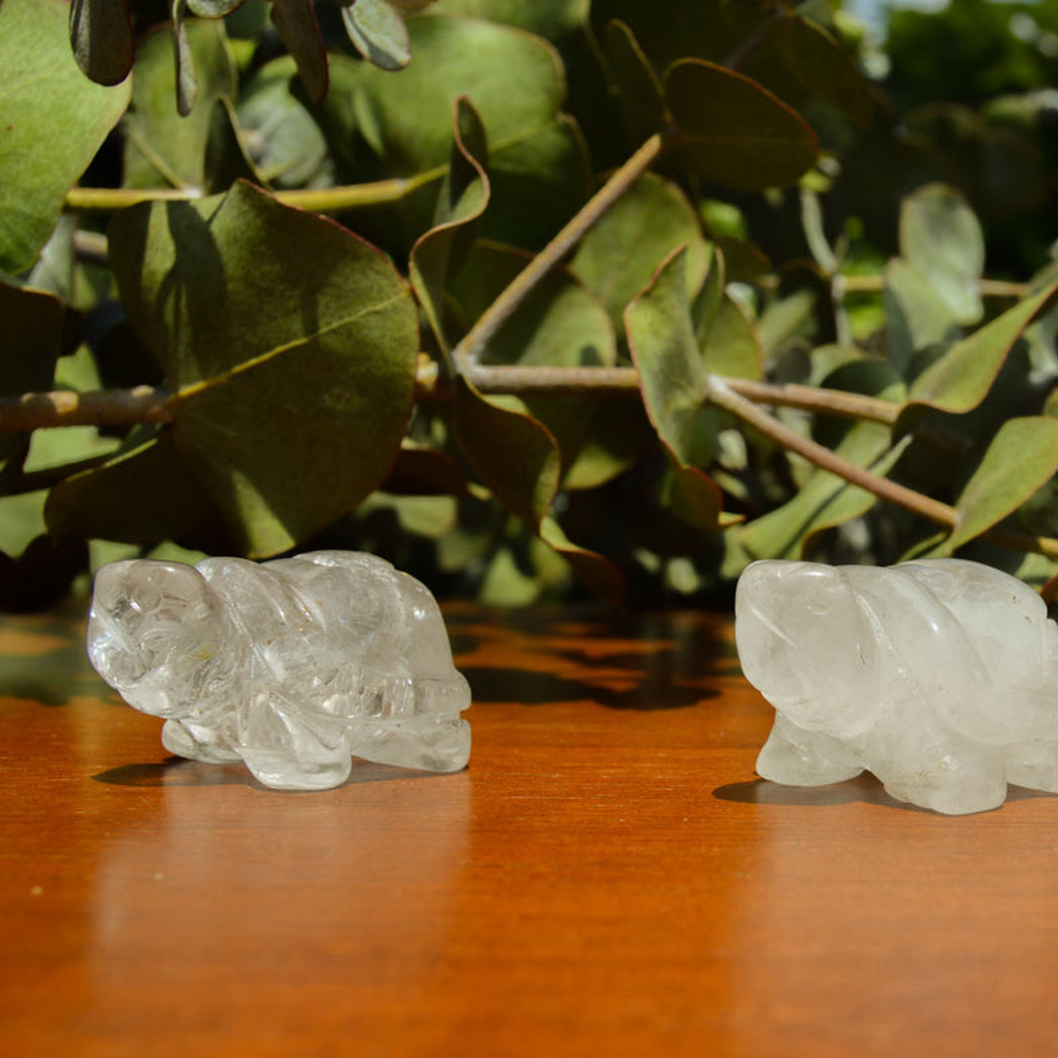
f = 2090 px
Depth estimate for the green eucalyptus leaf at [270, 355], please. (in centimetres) 23 cm
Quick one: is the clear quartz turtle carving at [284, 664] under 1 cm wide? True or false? False
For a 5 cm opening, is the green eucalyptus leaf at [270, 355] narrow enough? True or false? True
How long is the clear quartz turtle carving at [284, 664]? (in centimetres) 4 cm
